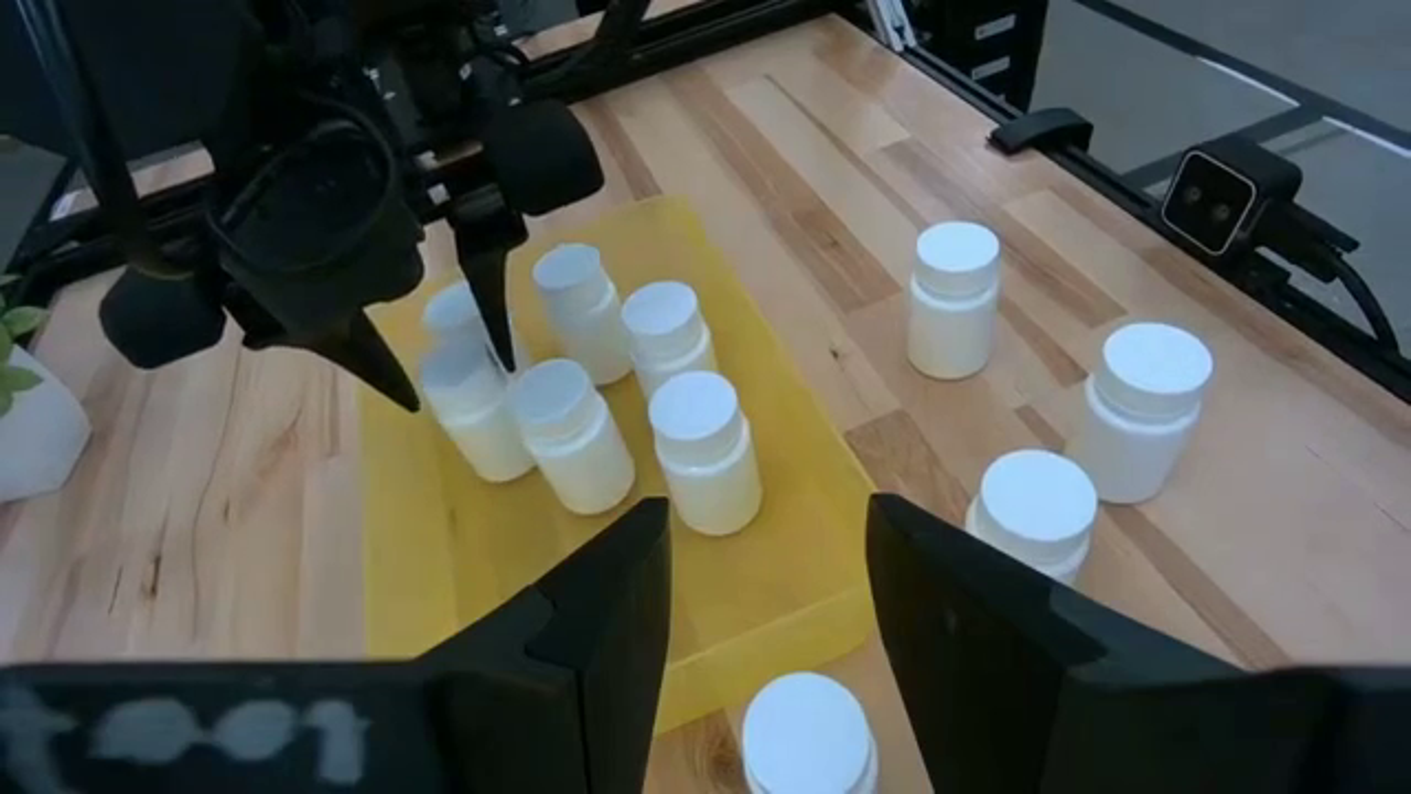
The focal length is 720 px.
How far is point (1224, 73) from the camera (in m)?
2.034
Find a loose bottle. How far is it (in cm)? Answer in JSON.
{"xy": [805, 739], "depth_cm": 19.5}
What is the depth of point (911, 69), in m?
0.570
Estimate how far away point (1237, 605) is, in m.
0.264
